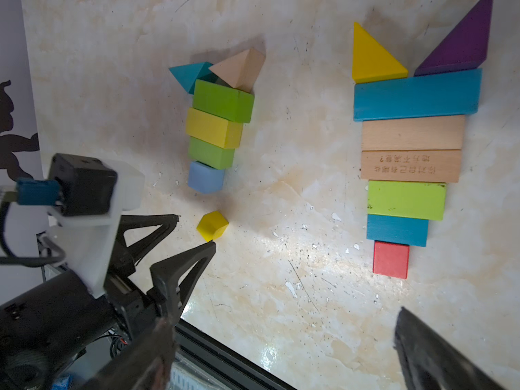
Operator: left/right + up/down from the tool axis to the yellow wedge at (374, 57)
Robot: Lining the jaws up with the yellow wedge at (374, 57) requires a translation of 68 mm right and 100 mm up.
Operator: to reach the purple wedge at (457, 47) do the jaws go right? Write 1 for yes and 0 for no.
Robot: 1
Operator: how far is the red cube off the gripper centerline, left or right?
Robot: Compared with the fingertips, the red cube sits off to the side by 98 mm right.
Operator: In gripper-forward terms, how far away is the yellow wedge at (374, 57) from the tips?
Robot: Looking down the gripper's axis, the fingertips are behind the yellow wedge at (374, 57) by 148 mm.
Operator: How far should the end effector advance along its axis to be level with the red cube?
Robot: In the pointing direction, the distance still to close between the jaws and the red cube is 108 mm.
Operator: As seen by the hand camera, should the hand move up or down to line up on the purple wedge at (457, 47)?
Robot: Going by the hand-eye camera, the hand must shift toward the purple wedge at (457, 47) up.
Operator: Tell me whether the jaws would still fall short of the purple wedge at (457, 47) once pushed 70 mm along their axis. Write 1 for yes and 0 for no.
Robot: 1
